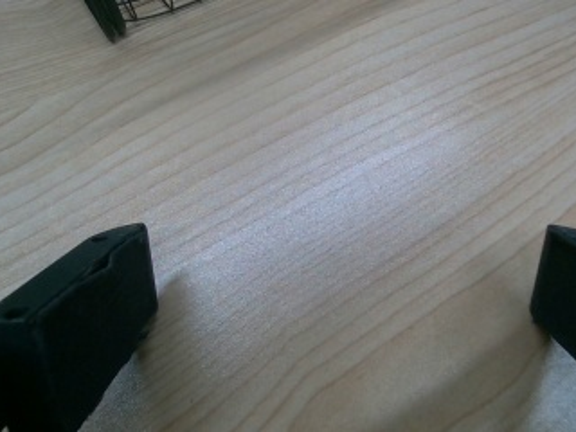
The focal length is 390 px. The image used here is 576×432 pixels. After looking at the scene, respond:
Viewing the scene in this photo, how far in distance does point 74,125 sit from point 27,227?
0.04m

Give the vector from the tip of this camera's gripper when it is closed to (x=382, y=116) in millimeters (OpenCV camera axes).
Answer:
(16, -39, 10)

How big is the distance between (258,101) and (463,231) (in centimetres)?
7.4

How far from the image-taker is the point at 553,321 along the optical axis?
0.257 ft

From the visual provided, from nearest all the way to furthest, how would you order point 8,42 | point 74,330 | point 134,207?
point 74,330 < point 134,207 < point 8,42

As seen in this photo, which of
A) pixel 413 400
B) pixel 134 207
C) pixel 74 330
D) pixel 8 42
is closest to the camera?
pixel 74 330

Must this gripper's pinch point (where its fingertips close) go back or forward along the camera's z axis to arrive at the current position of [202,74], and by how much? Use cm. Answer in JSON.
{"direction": "forward", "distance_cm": 2.1}

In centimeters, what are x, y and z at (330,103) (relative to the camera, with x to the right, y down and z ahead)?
(1.4, -3.7, 12.6)

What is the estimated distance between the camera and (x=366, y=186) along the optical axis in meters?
0.11

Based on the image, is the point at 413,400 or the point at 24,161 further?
the point at 24,161

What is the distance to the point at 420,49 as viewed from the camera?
0.14 metres

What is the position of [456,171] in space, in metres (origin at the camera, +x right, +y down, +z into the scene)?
(0.050, -0.013, 0.113)

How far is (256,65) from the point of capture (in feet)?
0.44

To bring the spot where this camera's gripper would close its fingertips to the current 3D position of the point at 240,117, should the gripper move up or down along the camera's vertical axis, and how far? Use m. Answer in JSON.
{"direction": "up", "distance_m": 0.039}

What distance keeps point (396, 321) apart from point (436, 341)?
0.034ft

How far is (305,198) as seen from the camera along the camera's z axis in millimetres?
111

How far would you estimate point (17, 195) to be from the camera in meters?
0.12

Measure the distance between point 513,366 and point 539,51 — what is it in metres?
0.11

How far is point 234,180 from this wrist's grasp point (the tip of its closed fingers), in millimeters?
34

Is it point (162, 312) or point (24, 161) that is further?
point (24, 161)

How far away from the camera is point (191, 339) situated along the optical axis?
95 mm

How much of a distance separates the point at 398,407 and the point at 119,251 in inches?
2.69

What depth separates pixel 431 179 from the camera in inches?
4.43

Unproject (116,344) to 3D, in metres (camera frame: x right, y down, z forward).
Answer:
(-0.032, 0.024, 0.074)

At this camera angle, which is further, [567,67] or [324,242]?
[567,67]

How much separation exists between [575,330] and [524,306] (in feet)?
0.07

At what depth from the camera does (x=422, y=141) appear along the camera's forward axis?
11.9 centimetres
